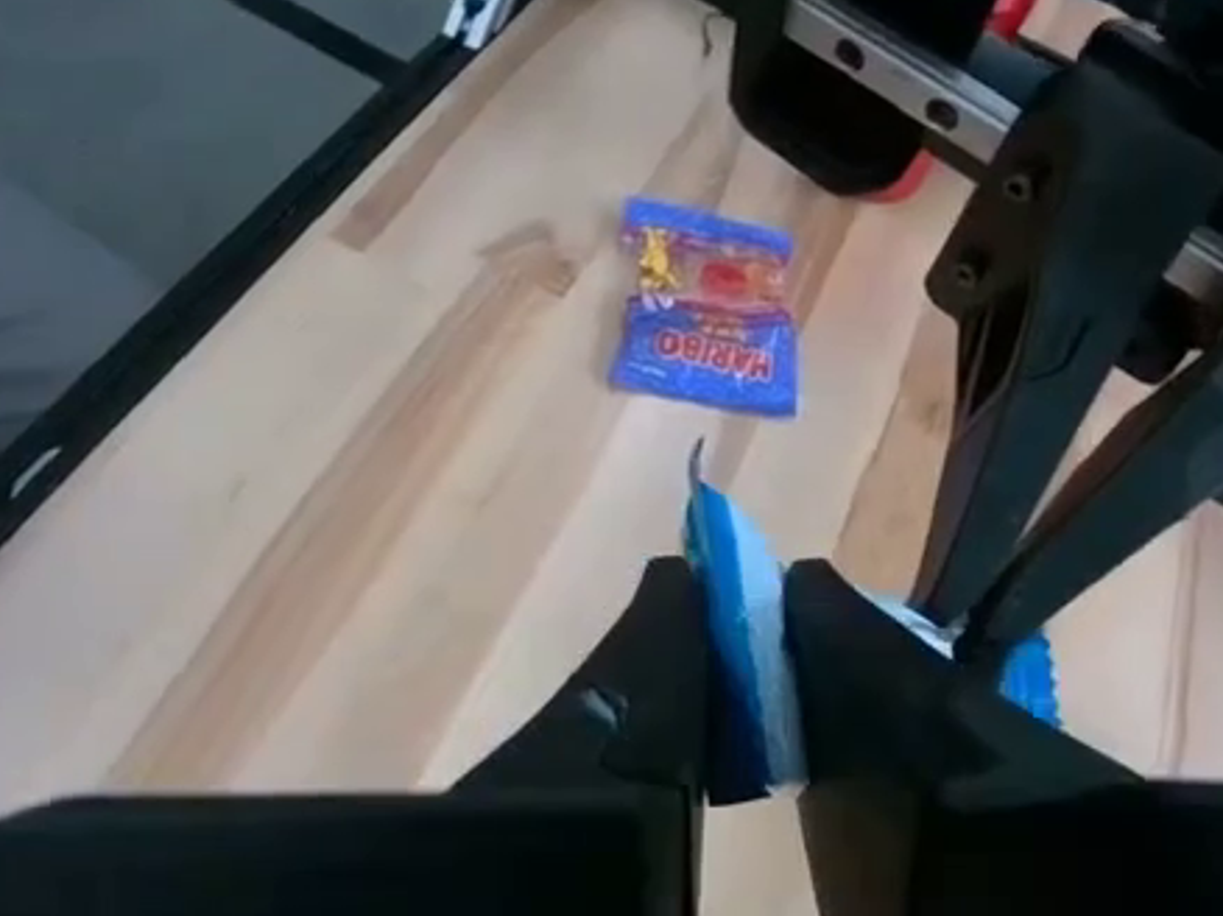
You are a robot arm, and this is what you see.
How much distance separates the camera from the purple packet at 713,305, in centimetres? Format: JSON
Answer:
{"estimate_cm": 36.2}
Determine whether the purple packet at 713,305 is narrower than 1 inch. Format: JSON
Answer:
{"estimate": false}
